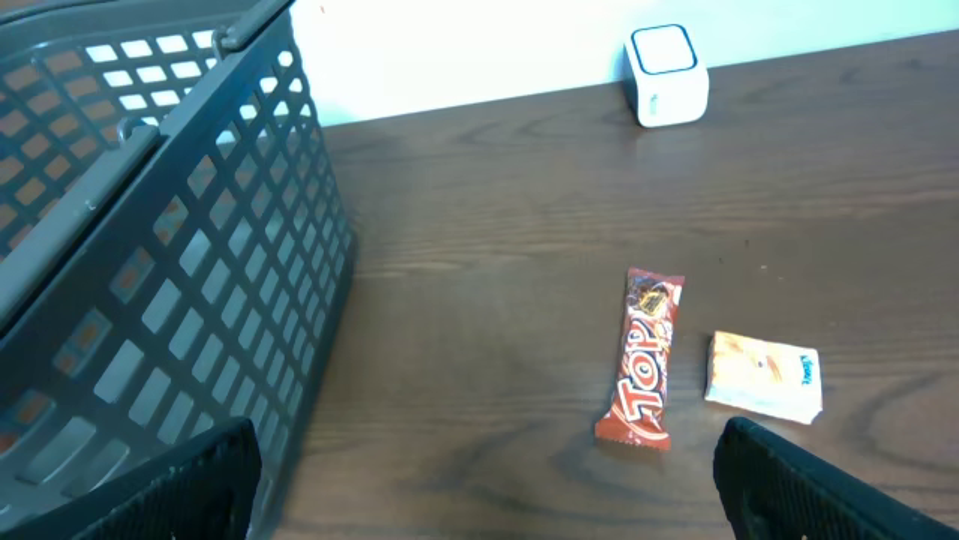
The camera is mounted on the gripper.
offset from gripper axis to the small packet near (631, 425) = Right: 11.1 centimeters, down: 19.1 centimeters.
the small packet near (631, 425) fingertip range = 30.1 centimeters.
